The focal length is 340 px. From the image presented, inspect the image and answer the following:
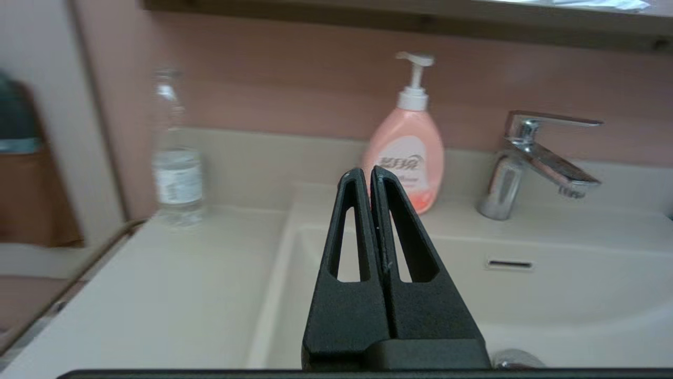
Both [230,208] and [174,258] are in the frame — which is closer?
[174,258]

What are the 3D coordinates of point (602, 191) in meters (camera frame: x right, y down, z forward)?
(0.428, -0.004, 0.546)

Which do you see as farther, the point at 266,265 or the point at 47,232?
the point at 47,232

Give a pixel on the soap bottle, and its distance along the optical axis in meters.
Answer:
[408,152], 0.452 meters

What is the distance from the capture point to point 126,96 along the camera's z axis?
510 millimetres

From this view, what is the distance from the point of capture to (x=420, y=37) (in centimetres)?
47.0

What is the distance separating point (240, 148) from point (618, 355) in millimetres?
600

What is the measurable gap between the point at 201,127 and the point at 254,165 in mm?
101

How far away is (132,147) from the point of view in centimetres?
54.8

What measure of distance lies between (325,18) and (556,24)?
0.276 metres

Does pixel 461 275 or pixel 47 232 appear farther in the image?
pixel 47 232

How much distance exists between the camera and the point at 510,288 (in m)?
0.480

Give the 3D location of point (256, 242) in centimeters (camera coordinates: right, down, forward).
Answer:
(-11.9, 7.2, 50.8)

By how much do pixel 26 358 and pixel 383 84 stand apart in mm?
520

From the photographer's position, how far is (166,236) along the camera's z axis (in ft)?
1.661

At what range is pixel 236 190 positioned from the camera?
0.568 meters

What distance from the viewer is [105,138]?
1.744 ft

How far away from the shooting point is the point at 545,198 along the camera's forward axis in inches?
21.88
